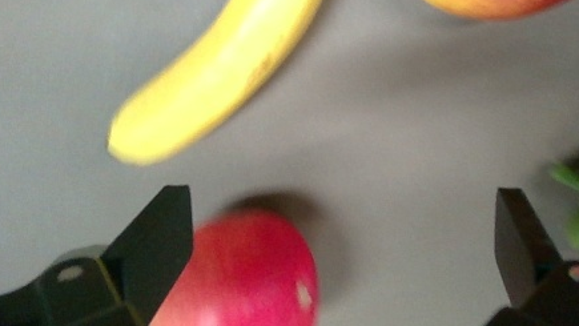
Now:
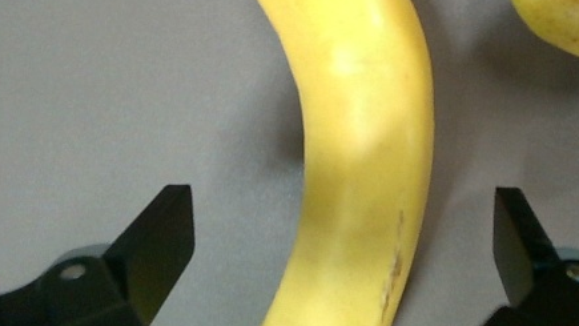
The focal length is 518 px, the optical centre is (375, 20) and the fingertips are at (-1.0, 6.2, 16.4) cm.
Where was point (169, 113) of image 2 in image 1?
out of view
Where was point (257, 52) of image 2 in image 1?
out of view
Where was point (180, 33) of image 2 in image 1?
out of view
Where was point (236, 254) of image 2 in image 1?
[161, 27]
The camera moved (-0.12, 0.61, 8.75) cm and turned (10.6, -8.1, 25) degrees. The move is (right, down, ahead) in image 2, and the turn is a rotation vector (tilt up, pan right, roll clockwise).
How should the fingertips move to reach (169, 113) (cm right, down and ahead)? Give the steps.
Same point in image 1: out of view, so can't triangulate
Depth: about 18.7 cm
Right of the camera = (x - centre x) * depth / focal length = (169 - 375) * 18.7 / 518 = -7.4 cm
Down from the camera = (y - centre y) * depth / focal length = (113 - 20) * 18.7 / 518 = 3.4 cm
From the fingertips = (right, down, depth) - fingertips = (-7.4, 3.4, 18.7) - (-1.0, 6.2, 16.4) = (-6.4, -2.8, 2.3) cm
Would the fingertips close on that exact spot? no
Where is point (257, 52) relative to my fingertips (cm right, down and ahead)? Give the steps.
Same point in image 1: out of view, so can't triangulate
Depth: about 17.9 cm
Right of the camera = (x - centre x) * depth / focal length = (257 - 375) * 17.9 / 518 = -4.1 cm
Down from the camera = (y - centre y) * depth / focal length = (52 - 20) * 17.9 / 518 = 1.1 cm
From the fingertips = (right, down, depth) - fingertips = (-4.1, 1.1, 17.9) - (-1.0, 6.2, 16.4) = (-3.1, -5.1, 1.5) cm
Would the fingertips close on that exact spot? no
